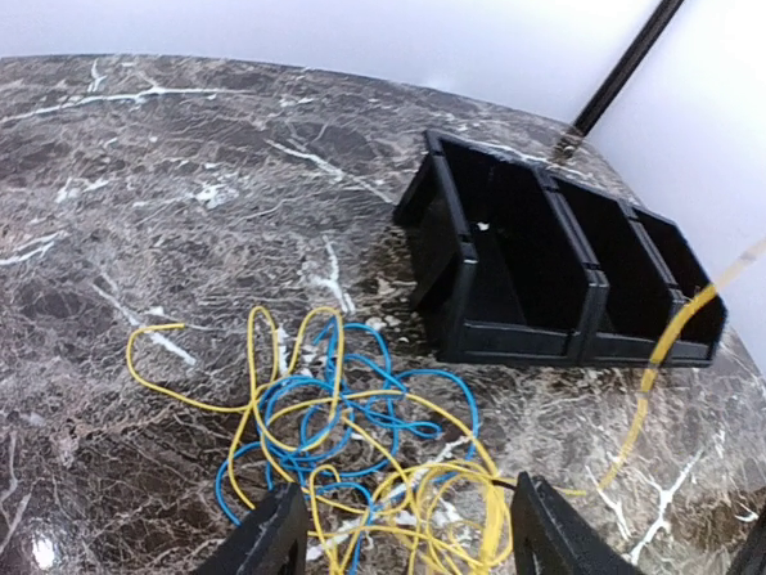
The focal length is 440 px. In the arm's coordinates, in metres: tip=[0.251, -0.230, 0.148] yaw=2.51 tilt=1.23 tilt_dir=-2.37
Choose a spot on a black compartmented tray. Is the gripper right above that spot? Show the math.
Black compartmented tray: at (541, 269)
Going straight down, the gripper lands at: (293, 555)
Error right in the picture ~ 0.168 m
Error up in the picture ~ 0.219 m
Picture right, in the arm's axes = (cos(yaw), sin(yaw)) = (cos(2.51), sin(2.51)) = (-0.807, 0.590)
Picture up, in the arm's axes = (-sin(yaw), cos(yaw)) = (-0.590, -0.807)
Move = error right * picture right + error up * picture up = 0.168 * (-0.807, 0.590) + 0.219 * (-0.590, -0.807) = (-0.265, -0.078) m
Goal = tip + move = (0.251, -0.230) + (-0.265, -0.078) = (-0.014, -0.308) m
Length of the move = sqrt((-0.265)**2 + (-0.078)**2) = 0.276 m
Lined up (within 0.02 m)? 0.276 >= 0.02, so no
